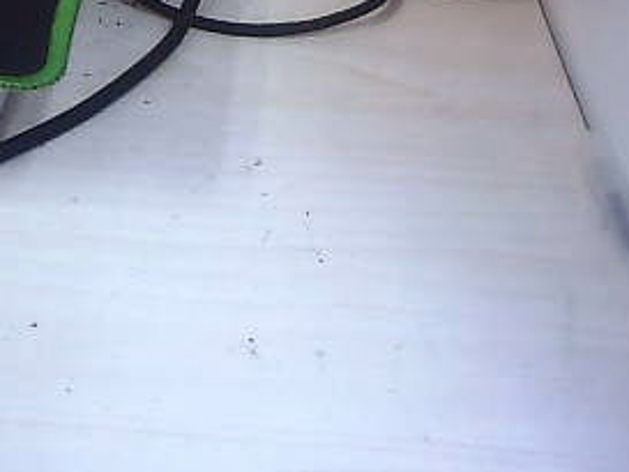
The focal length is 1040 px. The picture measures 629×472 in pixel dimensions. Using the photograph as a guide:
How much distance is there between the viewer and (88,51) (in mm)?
384

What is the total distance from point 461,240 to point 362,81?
0.279ft

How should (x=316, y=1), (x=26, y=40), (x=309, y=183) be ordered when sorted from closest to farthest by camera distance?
(x=26, y=40)
(x=309, y=183)
(x=316, y=1)

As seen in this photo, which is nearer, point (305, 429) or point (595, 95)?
point (305, 429)

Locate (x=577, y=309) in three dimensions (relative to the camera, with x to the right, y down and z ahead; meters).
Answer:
(0.076, 0.021, 0.317)

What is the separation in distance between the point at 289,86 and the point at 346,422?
0.147 m

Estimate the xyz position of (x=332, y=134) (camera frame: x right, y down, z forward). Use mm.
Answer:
(6, -35, 364)

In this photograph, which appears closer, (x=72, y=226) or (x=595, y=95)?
(x=72, y=226)

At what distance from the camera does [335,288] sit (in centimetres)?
31.1

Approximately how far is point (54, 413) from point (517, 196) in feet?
0.549

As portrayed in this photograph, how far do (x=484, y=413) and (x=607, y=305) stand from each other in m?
0.060

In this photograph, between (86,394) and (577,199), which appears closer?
(86,394)

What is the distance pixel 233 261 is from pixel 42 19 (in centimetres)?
9.0

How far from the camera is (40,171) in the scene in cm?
33.0

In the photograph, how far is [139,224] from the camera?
319mm

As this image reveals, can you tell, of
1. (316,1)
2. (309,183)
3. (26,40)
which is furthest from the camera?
(316,1)

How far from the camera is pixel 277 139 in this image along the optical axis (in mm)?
358

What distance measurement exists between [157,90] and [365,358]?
0.133 m

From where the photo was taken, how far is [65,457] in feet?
0.845

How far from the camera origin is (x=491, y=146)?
14.53 inches

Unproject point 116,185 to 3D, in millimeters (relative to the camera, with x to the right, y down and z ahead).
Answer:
(-63, -16, 330)

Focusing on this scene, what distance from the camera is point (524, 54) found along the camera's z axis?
1.362 feet

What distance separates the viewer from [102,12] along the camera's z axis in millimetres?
403
